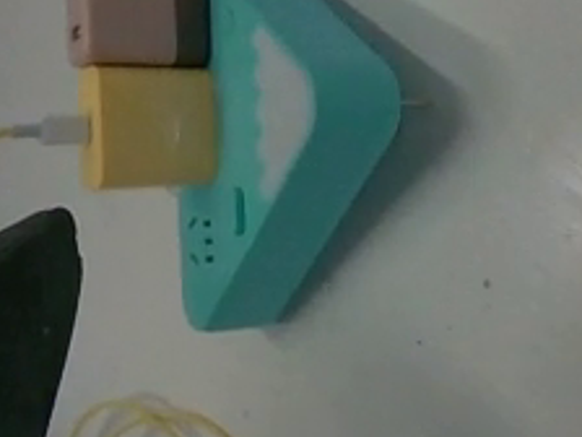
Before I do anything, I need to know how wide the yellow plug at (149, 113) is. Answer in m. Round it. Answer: My estimate is 0.04 m.
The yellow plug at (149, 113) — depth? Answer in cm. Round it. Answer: It's 35 cm away.
